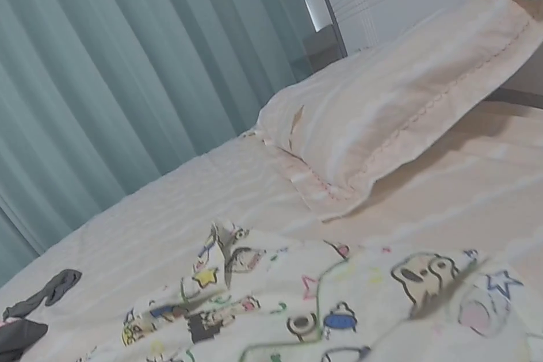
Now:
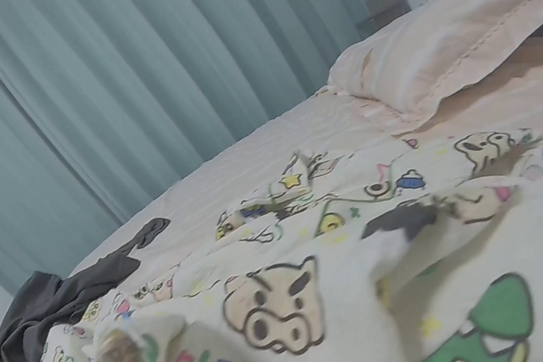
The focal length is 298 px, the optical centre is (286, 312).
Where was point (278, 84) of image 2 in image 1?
[207, 117]
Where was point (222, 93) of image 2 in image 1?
[149, 123]
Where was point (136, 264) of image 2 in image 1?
[42, 330]
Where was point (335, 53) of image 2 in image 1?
[267, 92]
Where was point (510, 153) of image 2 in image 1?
[452, 283]
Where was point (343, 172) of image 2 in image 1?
[264, 277]
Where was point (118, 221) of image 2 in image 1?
[33, 251]
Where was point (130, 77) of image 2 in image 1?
[56, 99]
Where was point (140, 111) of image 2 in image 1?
[62, 136]
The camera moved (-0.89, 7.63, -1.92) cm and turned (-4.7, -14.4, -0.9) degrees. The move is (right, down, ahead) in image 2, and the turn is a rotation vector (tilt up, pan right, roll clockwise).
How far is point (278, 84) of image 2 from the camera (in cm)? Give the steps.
Match in image 1: (207, 117)
Lens distortion: too large to triangulate
Depth ≈ 116.3 cm
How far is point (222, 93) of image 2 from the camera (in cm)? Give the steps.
Match in image 1: (149, 123)
Lens distortion: too large to triangulate
Depth ≈ 118.4 cm
